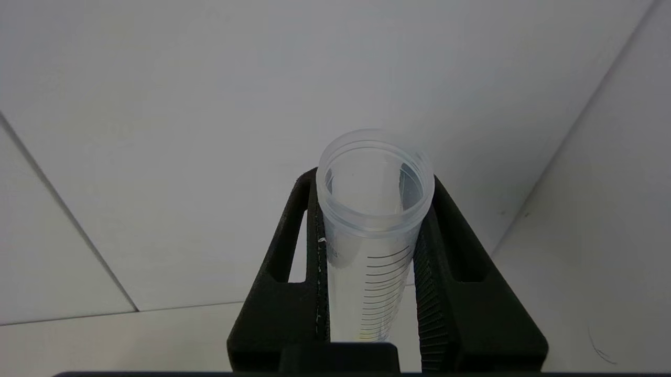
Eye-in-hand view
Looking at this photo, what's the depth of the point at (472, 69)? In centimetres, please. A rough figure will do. 23 cm
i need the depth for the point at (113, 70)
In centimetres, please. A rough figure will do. 19 cm
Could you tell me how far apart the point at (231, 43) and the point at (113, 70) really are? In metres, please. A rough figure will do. 0.07 m
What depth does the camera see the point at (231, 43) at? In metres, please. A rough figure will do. 0.19 m
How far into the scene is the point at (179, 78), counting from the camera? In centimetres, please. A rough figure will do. 20 cm
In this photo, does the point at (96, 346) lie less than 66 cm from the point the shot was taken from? Yep
